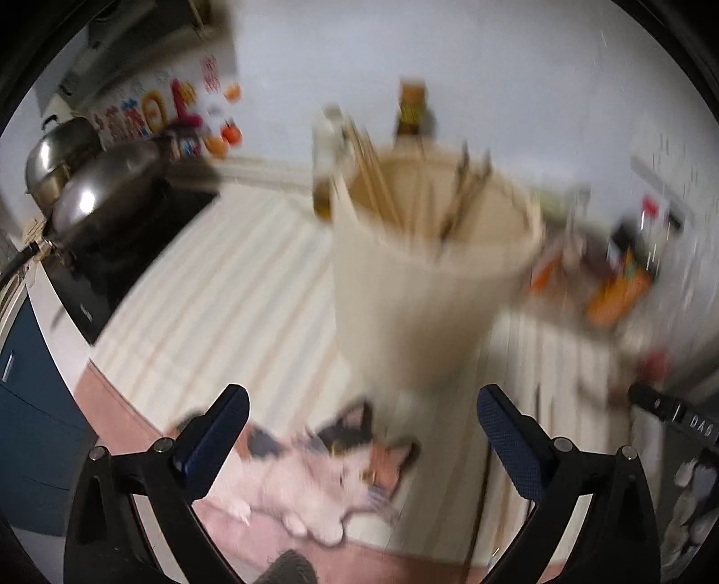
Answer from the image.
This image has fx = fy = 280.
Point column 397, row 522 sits 20.6 centimeters from the camera.
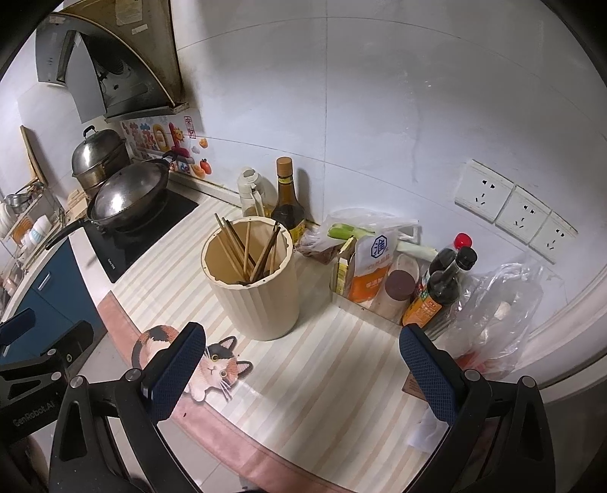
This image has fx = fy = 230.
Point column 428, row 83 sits 23.7 centimeters from the camera.
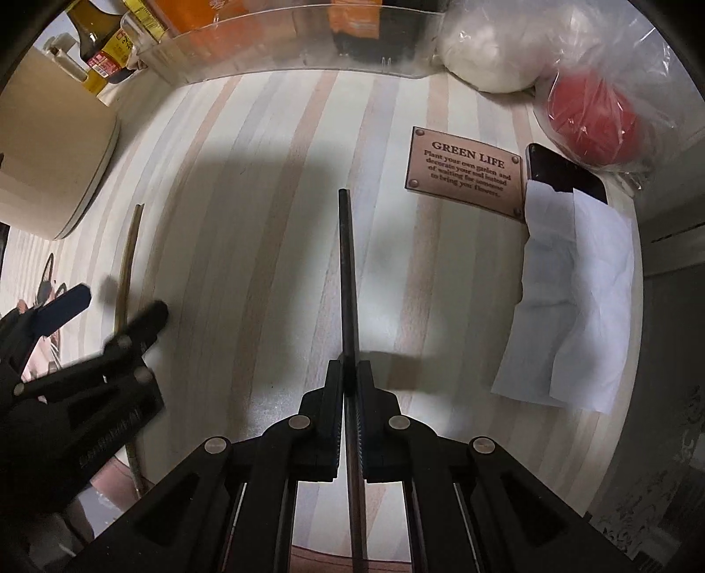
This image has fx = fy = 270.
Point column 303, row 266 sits 13.8 centimeters from the camera.
